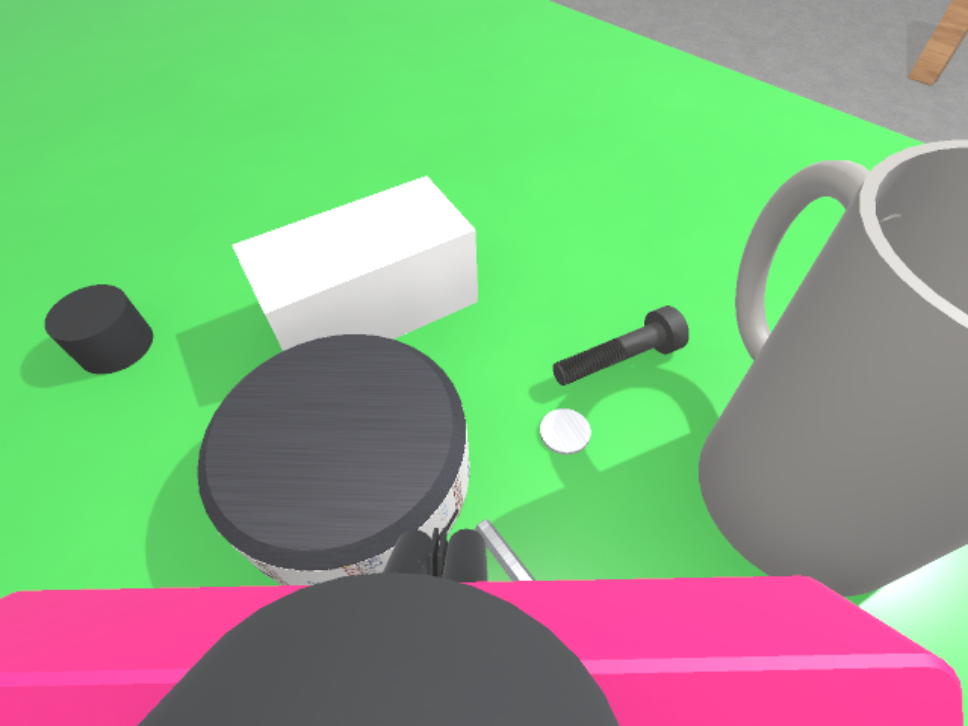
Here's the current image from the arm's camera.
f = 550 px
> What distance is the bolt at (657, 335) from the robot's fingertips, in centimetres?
~12.7 centimetres
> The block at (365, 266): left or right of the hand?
Left
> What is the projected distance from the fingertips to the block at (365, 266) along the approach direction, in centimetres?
~6.2 centimetres
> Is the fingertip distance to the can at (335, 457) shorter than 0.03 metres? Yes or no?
No
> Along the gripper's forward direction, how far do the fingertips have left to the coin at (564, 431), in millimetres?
~62 millimetres
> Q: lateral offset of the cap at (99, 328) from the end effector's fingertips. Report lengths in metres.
0.140 metres to the left
